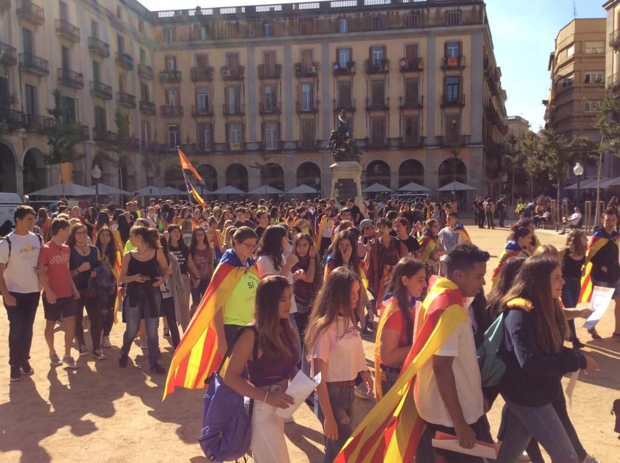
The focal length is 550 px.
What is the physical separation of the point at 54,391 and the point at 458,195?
40.8m

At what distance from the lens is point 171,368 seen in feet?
15.1

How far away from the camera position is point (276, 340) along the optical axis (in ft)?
9.91

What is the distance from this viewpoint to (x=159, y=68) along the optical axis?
44.8 meters

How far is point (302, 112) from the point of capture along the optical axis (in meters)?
42.8

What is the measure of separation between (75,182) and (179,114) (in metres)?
13.2

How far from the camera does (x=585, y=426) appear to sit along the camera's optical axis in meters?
4.68

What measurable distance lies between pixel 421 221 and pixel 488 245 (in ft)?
16.7

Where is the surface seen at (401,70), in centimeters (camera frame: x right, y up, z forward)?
(690, 1208, 4144)

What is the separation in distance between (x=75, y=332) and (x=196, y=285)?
5.33 ft

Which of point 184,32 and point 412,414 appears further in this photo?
point 184,32

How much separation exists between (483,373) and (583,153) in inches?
1998

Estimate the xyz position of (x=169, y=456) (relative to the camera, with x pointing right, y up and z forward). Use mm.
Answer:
(-1098, -1755, 4305)

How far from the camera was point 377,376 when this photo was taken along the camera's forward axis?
3.61 meters

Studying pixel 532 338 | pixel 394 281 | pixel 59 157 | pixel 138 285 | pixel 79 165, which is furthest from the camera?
pixel 79 165

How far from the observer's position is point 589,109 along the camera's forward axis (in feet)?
164

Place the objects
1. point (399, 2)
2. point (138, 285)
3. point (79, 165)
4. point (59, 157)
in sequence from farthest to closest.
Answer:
point (399, 2) > point (79, 165) > point (59, 157) > point (138, 285)

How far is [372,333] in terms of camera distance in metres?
7.63

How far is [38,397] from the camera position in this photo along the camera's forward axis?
5.55m

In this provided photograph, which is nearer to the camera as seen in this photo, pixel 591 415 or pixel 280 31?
pixel 591 415

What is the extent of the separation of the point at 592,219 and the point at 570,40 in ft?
98.1

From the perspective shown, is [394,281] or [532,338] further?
[394,281]

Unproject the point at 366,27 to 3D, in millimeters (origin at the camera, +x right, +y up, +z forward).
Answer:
(4287, 15558, 42125)
